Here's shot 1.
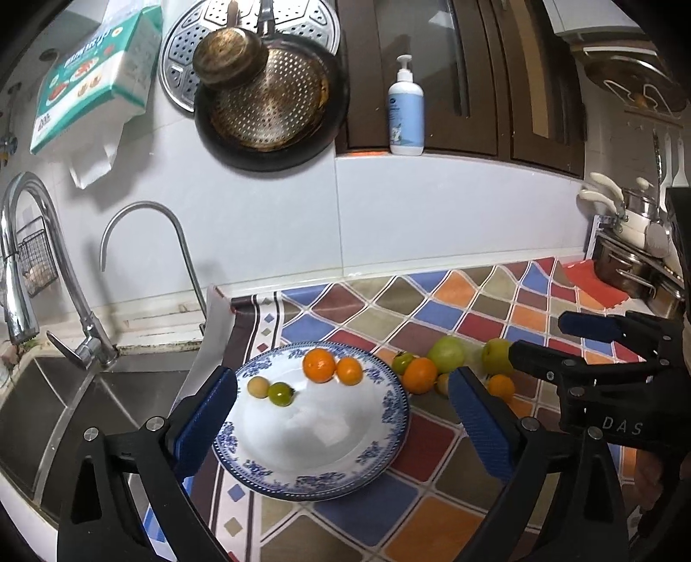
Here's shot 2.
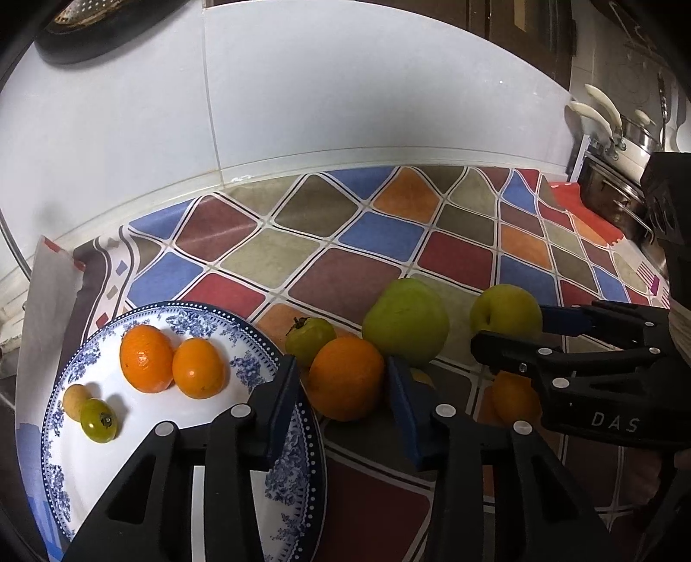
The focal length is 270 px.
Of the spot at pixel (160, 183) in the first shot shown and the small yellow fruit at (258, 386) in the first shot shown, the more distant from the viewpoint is the spot at pixel (160, 183) in the first shot shown.
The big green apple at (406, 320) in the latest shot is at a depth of 0.128 meters.
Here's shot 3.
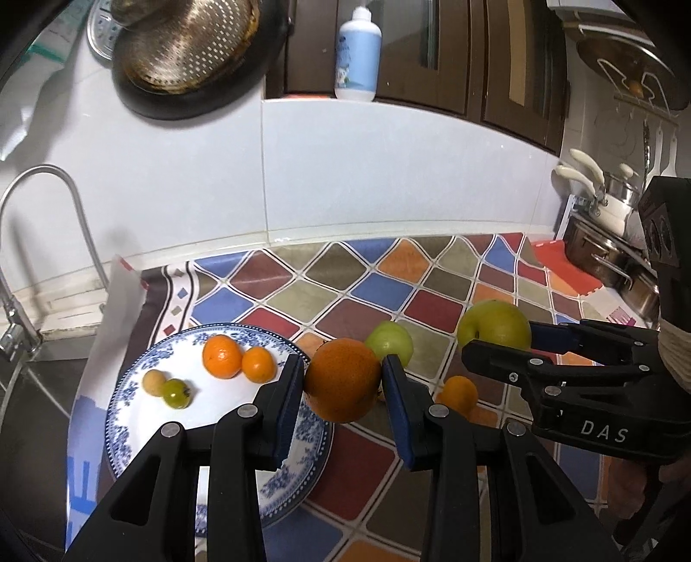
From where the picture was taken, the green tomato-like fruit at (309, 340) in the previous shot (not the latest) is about 0.141 meters away.
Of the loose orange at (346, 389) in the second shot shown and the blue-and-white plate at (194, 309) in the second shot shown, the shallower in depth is the loose orange.
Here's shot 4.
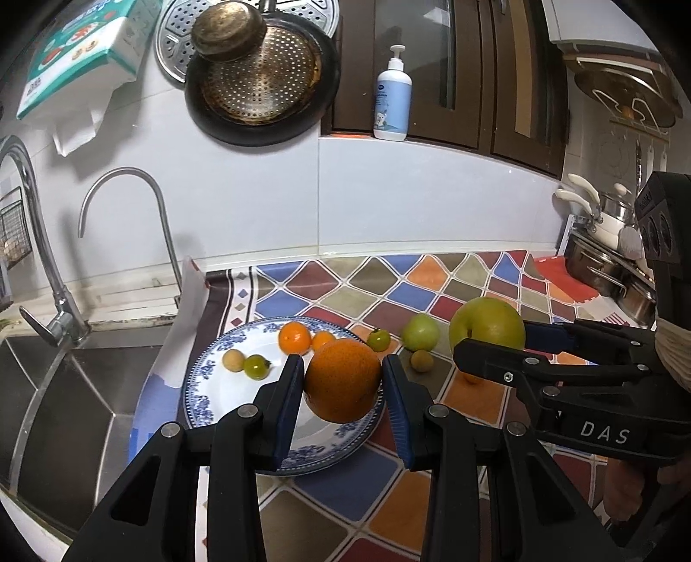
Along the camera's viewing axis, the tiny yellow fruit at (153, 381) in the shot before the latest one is 0.194 meters out.
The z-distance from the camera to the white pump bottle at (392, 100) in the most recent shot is 0.354 meters.
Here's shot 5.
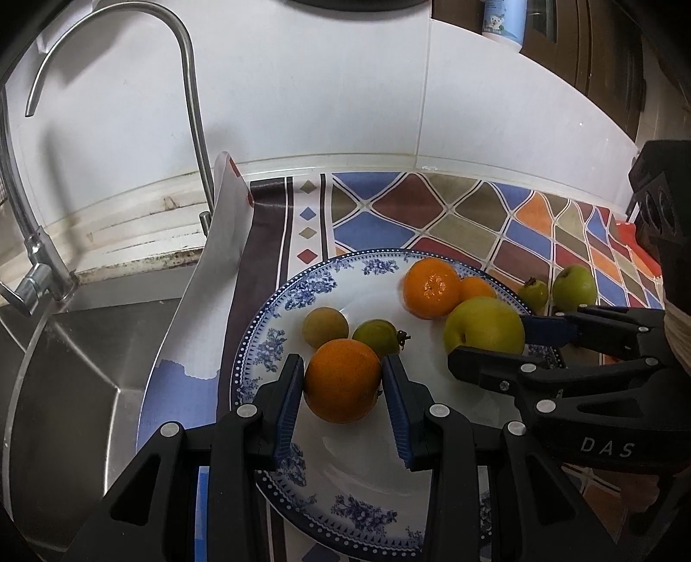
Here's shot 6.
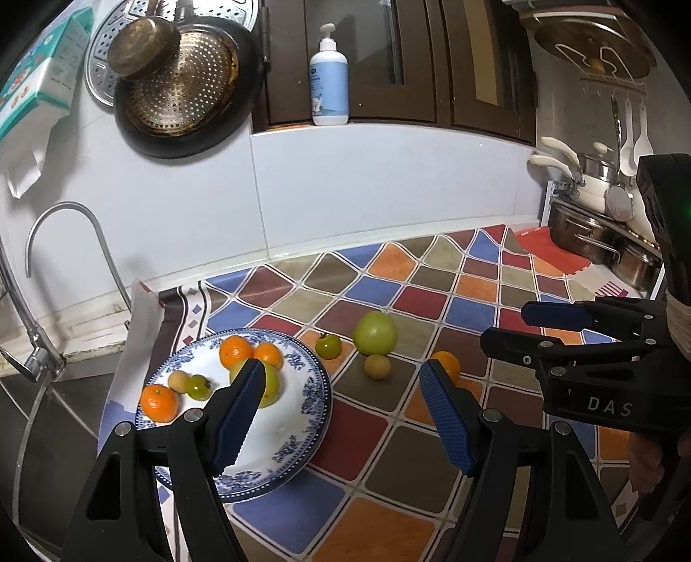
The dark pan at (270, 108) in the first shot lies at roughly 0.284 meters from the camera.
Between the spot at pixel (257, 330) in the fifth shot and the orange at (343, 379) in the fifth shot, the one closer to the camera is the orange at (343, 379) in the fifth shot.
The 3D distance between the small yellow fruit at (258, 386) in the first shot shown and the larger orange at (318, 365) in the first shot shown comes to 0.076 meters.
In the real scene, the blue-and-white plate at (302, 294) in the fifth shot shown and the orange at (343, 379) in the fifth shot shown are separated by 0.091 meters, point to point.
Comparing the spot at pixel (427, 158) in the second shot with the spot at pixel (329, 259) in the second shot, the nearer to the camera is the spot at pixel (329, 259) in the second shot.
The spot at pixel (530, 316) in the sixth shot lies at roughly 0.161 meters from the camera.
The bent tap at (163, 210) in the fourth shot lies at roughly 0.274 meters from the camera.
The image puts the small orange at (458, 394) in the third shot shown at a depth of 0.202 meters.
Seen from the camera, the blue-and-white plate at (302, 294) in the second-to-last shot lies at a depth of 0.188 meters.
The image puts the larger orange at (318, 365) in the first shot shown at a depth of 0.299 meters.
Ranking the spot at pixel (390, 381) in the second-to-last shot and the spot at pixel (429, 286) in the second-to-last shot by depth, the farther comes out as the spot at pixel (429, 286) in the second-to-last shot.
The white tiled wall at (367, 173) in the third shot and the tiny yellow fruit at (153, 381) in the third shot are 0.373 meters apart.
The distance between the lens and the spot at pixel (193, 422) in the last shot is 0.069 meters.
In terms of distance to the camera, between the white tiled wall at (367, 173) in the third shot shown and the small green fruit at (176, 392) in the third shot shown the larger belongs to the white tiled wall.
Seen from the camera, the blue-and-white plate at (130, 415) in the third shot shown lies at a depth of 0.171 meters.
